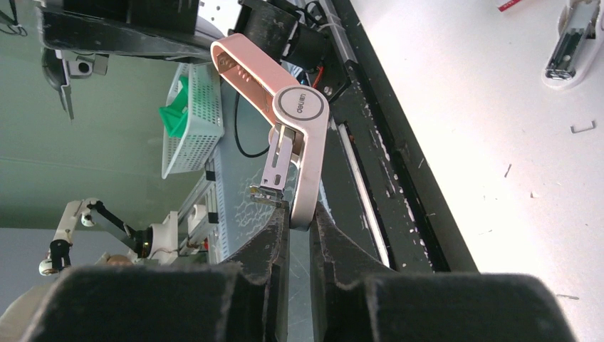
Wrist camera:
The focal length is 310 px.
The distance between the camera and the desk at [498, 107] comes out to 282 millimeters.
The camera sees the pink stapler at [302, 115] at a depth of 134 millimeters.
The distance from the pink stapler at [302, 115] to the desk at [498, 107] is 237 millimeters.
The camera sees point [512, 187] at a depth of 264 millimeters.
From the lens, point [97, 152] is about 1369 millimeters away.
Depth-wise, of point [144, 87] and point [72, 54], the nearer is point [72, 54].
